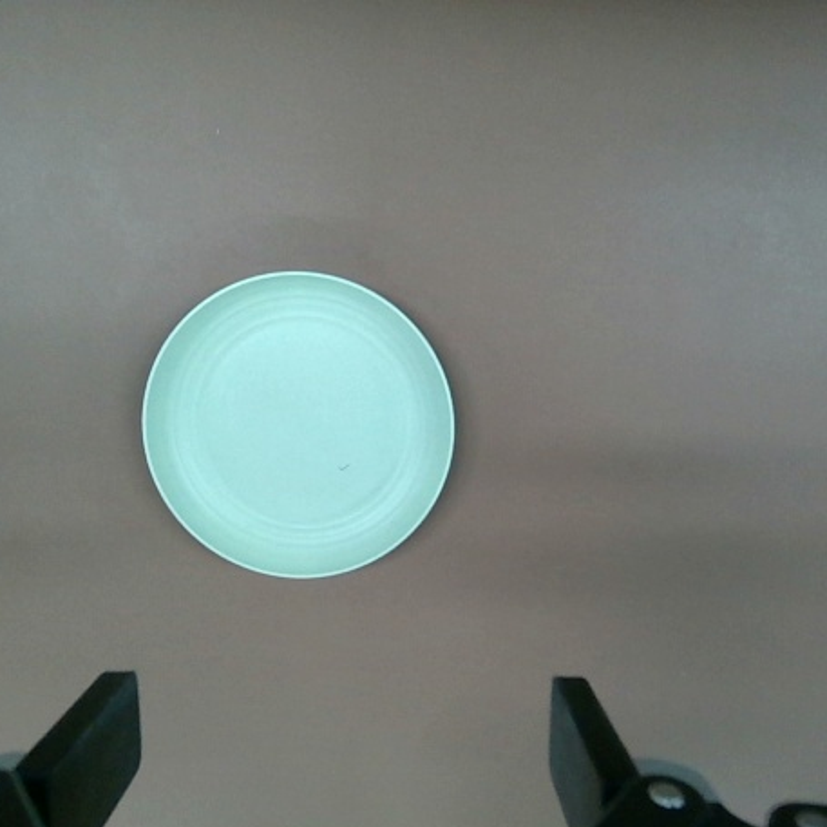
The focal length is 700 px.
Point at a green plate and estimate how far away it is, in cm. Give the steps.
Pixel: (297, 402)
Opposite edges: (143, 424), (453, 424)
Span in the image = 453 - 143 = 310 px
Real span ≈ 22.6 cm
Depth = focal length × real span / span in the image = 700 × 22.6 / 310 = 51.0 cm
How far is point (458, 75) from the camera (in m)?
0.49
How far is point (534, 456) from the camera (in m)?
0.54
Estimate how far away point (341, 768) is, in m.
0.59
